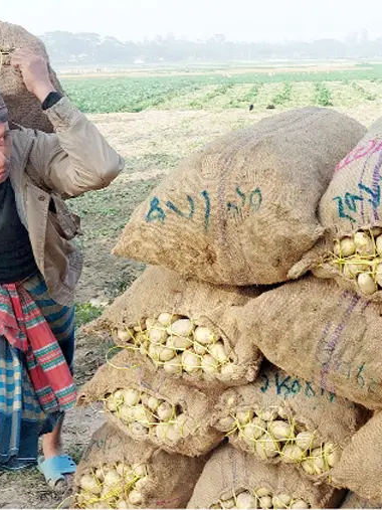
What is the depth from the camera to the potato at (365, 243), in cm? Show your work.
Opposite edges: (364, 231), (364, 255)
True size parallel to the image plane ≈ 7.1 cm
Size in the image = 255 − 231 = 24 px
Focal length ≈ 800 px
Depth = focal length × true size / size in the image = 800 × 7.1 / 24 = 236.7 cm
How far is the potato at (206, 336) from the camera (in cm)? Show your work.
Opposite edges: (193, 335), (216, 335)
True size parallel to the image plane ≈ 8.1 cm
Size in the image = 216 − 193 = 23 px
Depth = focal length × true size / size in the image = 800 × 8.1 / 23 = 281.7 cm
